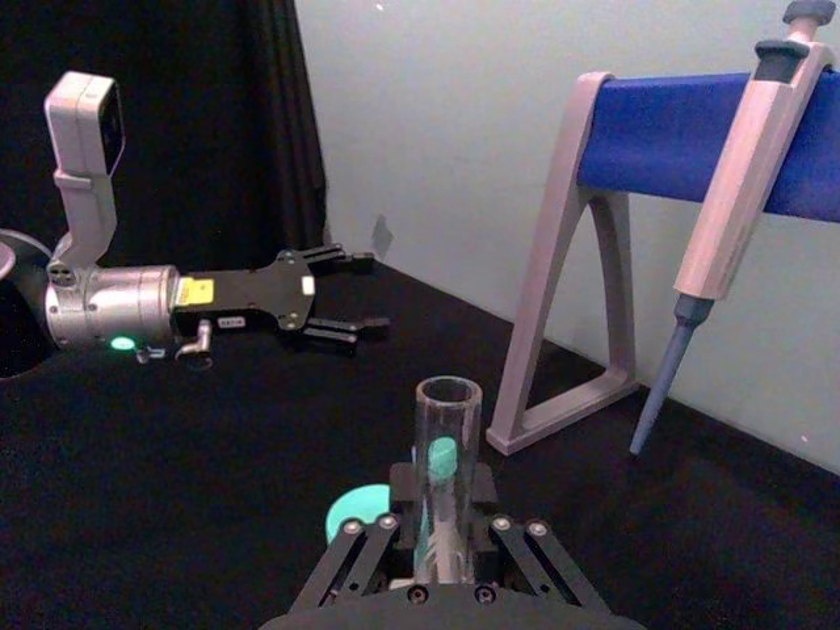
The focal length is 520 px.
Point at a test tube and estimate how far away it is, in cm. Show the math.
Position in the image: (453, 544)
Edge pixels: (417, 479), (472, 480)
Span in the image = √((472 - 417)² + (480 - 479)²) = 55 px
Real span ≈ 1.5 cm
Distance from the camera = focal length × real span / span in the image = 520 × 1.5 / 55 = 14.2 cm
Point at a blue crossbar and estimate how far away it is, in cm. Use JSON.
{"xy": [658, 137], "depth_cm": 30.1}
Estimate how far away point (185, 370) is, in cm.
54.5
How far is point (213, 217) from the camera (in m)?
0.92
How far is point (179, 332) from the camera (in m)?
0.36
